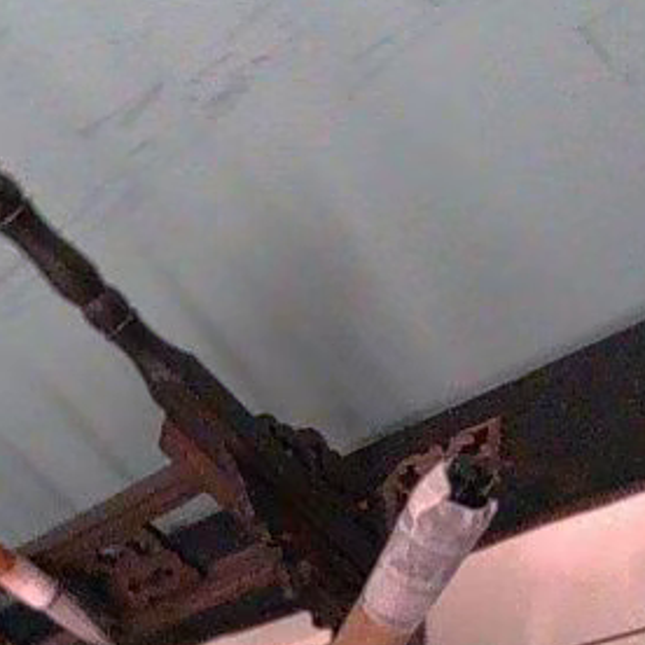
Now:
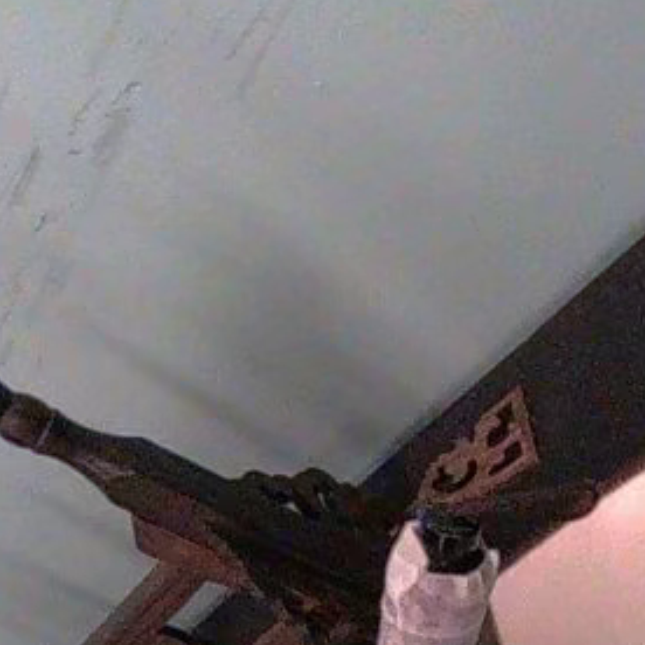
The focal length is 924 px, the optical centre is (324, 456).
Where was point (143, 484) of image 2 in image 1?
[184, 393]
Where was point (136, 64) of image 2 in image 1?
[273, 42]
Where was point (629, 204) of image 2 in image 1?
[636, 292]
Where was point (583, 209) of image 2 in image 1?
[597, 284]
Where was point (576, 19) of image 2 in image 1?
[643, 127]
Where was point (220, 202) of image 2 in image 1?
[300, 180]
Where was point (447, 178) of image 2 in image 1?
[495, 222]
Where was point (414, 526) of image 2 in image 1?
[446, 467]
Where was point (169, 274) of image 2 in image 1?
[233, 227]
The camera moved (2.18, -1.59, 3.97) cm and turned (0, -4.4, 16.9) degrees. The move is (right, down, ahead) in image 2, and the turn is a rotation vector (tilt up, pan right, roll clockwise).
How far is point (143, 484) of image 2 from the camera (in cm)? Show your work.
Same point in image 1: (184, 393)
Lens distortion: small
Without the rotation = (184, 393) rotated by (0, 4.4, -16.9) degrees = (243, 426)
Shift in x = 243 - 143 = 100 px
Pixels from centre = 243 - 324 = -81 px
Depth = (focal length · move right - pixels from centre · move ahead) / shift = (924 · 2.18 - (-81) · 3.97) / 100 = (2014.32 - (-321.57)) / 100 = 2335.89 / 100 = 23.4 cm
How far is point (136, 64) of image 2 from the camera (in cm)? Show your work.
Same point in image 1: (273, 42)
Lens distortion: small
Without the rotation = (273, 42) rotated by (0, 4.4, -16.9) degrees = (226, 67)
Shift in x = 226 - 136 = 90 px
Pixels from centre = 226 - 324 = -98 px
Depth = (focal length · move right - pixels from centre · move ahead) / shift = (924 · 2.18 - (-98) · 3.97) / 90 = (2014.32 - (-389.06)) / 90 = 2403.38 / 90 = 26.7 cm
